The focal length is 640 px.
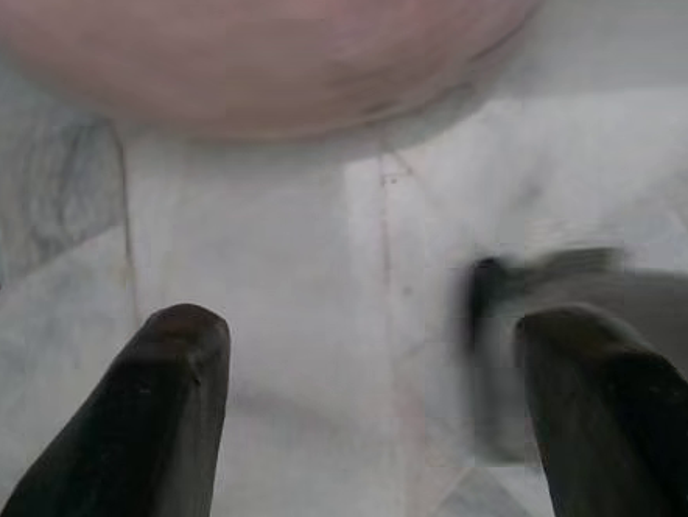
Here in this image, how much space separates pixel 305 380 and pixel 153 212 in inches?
9.27

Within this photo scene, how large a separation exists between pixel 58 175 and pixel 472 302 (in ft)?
1.48

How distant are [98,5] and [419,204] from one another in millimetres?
356

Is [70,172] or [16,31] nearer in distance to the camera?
[16,31]

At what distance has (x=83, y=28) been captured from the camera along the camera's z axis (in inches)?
14.38

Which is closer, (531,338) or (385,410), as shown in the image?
(531,338)

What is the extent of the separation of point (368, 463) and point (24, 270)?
1.384 ft

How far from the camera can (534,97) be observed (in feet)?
2.01

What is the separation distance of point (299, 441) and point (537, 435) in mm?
571

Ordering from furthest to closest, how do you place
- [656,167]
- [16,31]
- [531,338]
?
[656,167], [16,31], [531,338]

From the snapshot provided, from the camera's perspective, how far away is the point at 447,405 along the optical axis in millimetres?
621

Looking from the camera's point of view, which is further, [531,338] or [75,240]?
[75,240]

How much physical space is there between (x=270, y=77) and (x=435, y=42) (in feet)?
0.35

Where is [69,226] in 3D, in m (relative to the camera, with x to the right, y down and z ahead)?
(-0.293, -0.034, 0.664)

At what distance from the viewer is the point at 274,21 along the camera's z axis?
0.36 metres

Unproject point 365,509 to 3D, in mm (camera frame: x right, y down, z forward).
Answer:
(21, 258, 631)

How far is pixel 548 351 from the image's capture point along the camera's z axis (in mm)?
90

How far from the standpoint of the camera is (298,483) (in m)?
0.64

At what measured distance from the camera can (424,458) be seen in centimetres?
62.3

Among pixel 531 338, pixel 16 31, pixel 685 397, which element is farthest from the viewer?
pixel 16 31

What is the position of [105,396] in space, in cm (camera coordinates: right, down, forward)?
(-2.7, 1.5, 6.9)

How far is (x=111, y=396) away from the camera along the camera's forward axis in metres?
0.07

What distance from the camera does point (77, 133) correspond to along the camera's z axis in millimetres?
660
